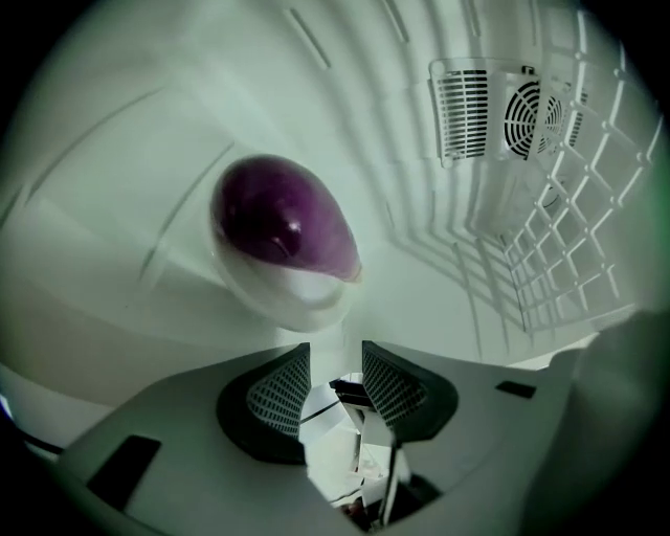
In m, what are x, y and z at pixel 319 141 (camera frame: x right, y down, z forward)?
(-0.016, -0.113, 0.121)

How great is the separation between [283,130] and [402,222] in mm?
187

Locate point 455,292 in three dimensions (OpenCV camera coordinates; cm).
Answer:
(17.4, 3.8, 19.8)

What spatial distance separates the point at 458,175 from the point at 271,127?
19.5 centimetres

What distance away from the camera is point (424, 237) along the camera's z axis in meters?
0.240

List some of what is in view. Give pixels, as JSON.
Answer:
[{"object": "wire shelf", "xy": [565, 242]}, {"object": "fan vent", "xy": [504, 110]}]

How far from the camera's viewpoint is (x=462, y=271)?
0.203m

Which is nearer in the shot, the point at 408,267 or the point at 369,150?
the point at 369,150

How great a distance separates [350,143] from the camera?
0.406 feet

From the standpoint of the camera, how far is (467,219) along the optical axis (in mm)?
195

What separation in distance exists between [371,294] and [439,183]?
189 millimetres

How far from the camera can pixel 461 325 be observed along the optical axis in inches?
7.03

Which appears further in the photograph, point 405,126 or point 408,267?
point 408,267

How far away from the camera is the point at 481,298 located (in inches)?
6.94

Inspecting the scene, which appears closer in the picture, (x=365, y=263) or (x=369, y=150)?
(x=369, y=150)

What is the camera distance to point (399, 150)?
0.125 m

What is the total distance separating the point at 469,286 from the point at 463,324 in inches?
2.20

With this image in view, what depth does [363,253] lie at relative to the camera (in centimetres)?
27.9
